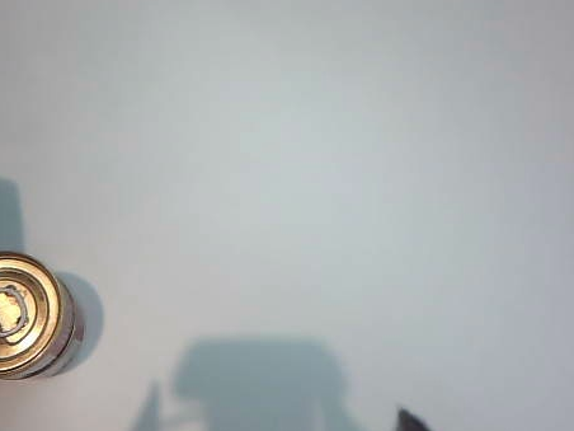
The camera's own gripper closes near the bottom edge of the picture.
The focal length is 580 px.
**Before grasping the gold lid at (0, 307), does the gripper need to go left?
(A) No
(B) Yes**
(B)

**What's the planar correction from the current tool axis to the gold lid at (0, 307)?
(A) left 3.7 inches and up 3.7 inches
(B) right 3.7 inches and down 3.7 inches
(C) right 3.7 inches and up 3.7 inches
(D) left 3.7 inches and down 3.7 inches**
(D)

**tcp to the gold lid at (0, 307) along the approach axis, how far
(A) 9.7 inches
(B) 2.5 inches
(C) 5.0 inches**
(C)

